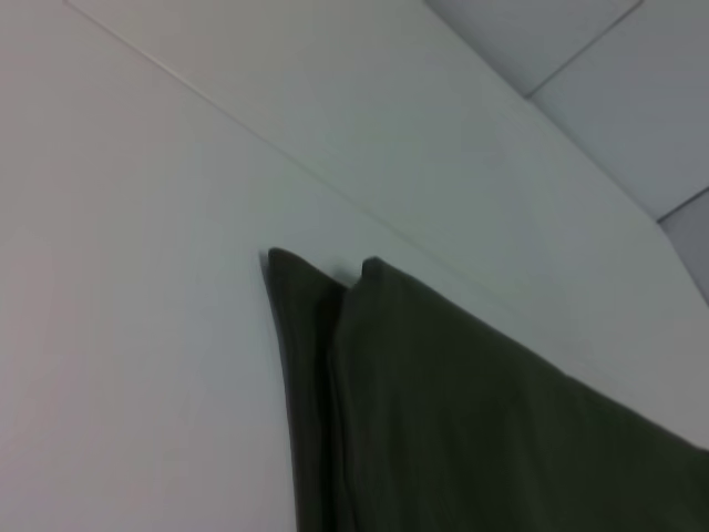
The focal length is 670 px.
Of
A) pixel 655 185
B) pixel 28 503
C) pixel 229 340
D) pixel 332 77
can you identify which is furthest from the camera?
pixel 655 185

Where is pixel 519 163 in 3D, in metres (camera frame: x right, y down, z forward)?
(0.192, -0.120, 0.756)

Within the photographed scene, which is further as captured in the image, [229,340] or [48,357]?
[229,340]

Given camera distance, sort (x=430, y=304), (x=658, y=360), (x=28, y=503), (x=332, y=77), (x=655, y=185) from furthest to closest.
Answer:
1. (x=655, y=185)
2. (x=658, y=360)
3. (x=332, y=77)
4. (x=430, y=304)
5. (x=28, y=503)

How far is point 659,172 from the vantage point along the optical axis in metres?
1.122

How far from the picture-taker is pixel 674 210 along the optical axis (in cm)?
117.3

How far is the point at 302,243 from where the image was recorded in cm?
33.9

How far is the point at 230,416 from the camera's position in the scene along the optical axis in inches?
9.39

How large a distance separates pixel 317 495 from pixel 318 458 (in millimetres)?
15

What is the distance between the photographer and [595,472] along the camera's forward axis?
0.414 m

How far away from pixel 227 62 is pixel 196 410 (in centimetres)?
24.1

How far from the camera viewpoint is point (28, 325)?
20.3cm

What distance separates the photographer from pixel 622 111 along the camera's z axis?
1048 millimetres

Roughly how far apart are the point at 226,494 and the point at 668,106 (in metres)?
1.035

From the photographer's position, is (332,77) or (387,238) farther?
(332,77)

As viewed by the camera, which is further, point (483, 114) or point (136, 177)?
point (483, 114)

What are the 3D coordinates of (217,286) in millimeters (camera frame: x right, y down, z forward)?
(-52, 7, 273)

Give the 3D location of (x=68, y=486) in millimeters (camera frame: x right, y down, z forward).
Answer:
(-75, 58, 184)

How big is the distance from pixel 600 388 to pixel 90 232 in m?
0.408

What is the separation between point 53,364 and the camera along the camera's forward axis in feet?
0.662

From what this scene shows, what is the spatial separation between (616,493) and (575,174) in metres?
0.604

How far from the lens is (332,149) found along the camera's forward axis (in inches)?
16.95

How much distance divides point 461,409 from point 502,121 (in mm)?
557
